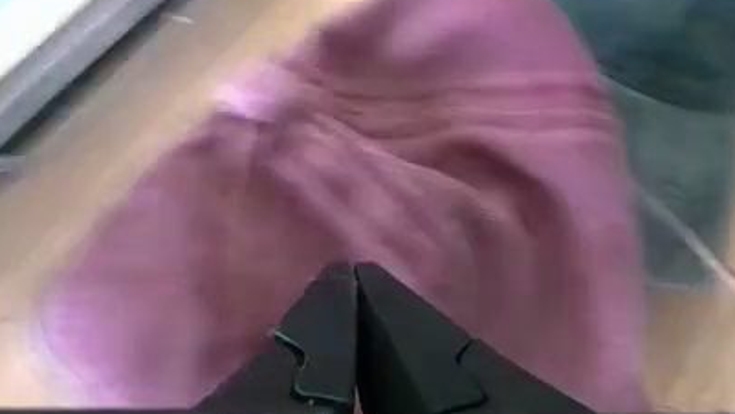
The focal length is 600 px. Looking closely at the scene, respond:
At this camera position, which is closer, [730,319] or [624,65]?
[624,65]

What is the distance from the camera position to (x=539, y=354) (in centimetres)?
14.5

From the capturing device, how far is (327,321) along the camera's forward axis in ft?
0.261

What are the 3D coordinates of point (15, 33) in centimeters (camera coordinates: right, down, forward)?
(-12.8, -6.3, 20.2)

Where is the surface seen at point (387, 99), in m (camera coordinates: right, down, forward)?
(0.005, -0.026, 0.146)

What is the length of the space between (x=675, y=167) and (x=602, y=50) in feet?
0.188

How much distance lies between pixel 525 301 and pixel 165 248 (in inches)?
3.27

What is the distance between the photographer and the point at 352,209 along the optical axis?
4.91 inches

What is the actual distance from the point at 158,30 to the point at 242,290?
0.479ft

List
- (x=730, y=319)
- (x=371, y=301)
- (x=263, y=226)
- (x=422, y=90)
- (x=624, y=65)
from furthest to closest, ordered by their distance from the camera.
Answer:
(x=730, y=319) → (x=624, y=65) → (x=422, y=90) → (x=263, y=226) → (x=371, y=301)

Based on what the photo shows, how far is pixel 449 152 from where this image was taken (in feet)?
0.471

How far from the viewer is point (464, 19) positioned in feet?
0.482

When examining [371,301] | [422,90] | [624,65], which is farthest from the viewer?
[624,65]

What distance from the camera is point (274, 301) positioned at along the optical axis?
125 millimetres

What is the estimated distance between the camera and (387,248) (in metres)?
0.124

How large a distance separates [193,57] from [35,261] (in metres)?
0.097

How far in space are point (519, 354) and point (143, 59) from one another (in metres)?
0.173

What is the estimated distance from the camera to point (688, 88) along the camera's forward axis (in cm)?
24.9

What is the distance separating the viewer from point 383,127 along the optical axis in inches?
5.58

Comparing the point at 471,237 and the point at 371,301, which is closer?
the point at 371,301

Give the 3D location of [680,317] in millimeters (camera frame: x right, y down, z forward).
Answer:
(144, 51, 290)

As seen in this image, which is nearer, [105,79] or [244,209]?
[244,209]

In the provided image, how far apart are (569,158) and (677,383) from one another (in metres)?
0.188
